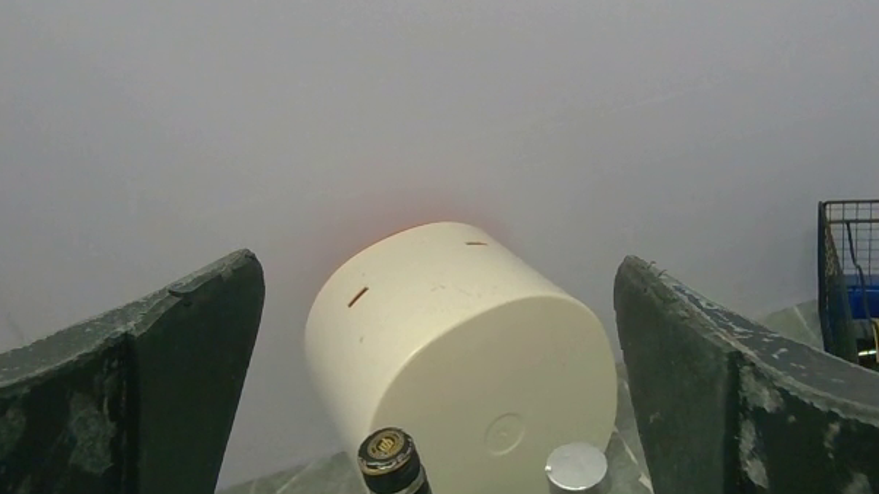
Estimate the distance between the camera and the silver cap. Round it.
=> 13 in
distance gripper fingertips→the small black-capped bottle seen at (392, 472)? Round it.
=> 8 in
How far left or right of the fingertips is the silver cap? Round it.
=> right by 3 in
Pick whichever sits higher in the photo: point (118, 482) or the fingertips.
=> the fingertips
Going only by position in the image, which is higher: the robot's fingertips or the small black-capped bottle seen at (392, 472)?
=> the robot's fingertips
